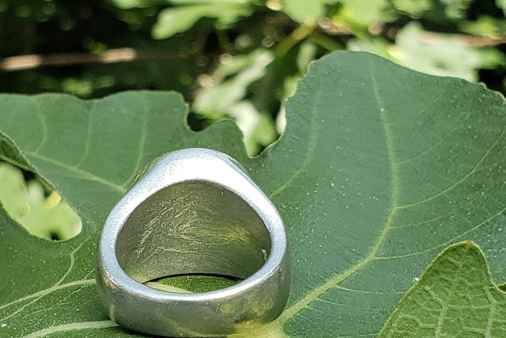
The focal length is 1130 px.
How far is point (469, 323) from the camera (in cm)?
13.0
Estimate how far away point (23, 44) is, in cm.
50.0
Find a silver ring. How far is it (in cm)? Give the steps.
Position in the image: (194, 241)
Opposite edges: (96, 261), (285, 237)
Size in the image = √((285 - 96)² + (261 - 237)²) = 191 px
Real size ≈ 2.4 cm
Depth = focal length × real size / size in the image = 1130 × 2.4 / 191 = 14.2 cm
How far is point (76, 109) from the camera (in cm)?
18.3
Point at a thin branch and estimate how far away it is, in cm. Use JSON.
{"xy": [45, 63], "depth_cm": 43.4}
